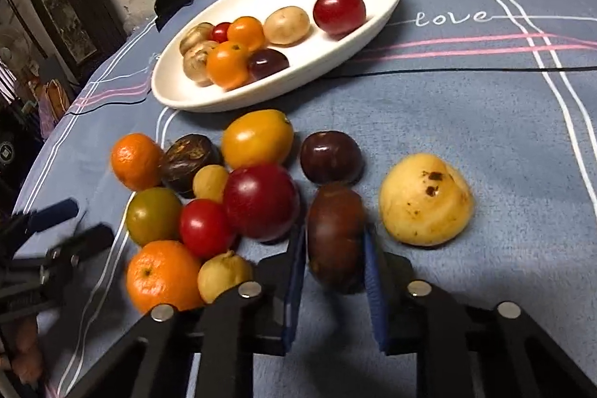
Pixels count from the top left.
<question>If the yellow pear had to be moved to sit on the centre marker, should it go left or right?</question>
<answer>left</answer>
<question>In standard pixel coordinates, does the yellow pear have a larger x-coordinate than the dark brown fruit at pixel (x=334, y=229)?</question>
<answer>yes</answer>
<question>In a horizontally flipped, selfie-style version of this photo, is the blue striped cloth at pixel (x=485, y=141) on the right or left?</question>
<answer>left</answer>
